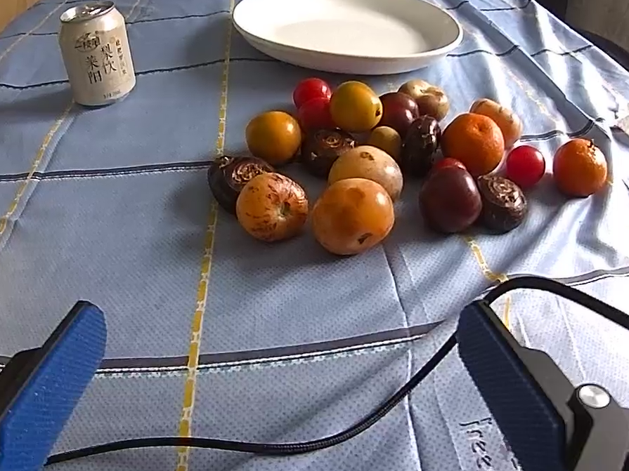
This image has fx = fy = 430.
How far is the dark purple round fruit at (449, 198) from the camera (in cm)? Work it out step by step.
Real span ≈ 3.8 cm
Edge pixels: (441, 169), (458, 232)
Span in pixels = √((458 − 441)² + (232 − 169)²) = 65 px
Distance from the camera = focal length × real span / span in pixels = 430 × 3.8 / 65 = 25.1 cm
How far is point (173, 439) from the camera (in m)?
0.152
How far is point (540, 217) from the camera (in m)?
0.258
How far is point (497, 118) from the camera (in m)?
0.297
